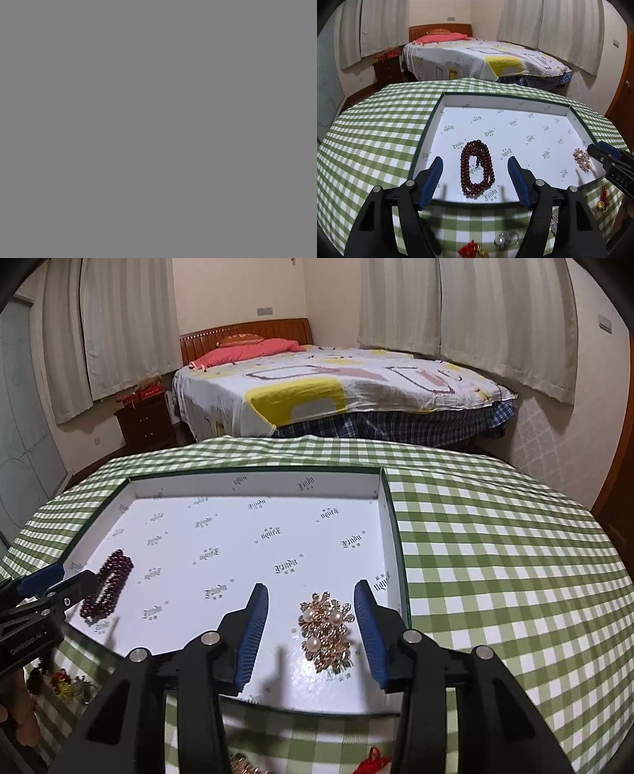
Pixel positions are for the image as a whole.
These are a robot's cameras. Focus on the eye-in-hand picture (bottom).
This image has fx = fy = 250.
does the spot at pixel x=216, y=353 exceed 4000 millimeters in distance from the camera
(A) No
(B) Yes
A

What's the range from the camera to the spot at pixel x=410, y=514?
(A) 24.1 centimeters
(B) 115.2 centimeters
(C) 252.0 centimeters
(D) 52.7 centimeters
A

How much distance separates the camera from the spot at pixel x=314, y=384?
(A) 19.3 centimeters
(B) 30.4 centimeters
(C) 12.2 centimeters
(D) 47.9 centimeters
D

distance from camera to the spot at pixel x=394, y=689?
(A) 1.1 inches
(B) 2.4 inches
B

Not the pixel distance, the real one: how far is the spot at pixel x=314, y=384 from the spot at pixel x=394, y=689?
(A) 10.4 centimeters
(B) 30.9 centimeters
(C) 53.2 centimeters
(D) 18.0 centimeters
C

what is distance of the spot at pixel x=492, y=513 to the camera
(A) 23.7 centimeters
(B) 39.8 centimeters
A

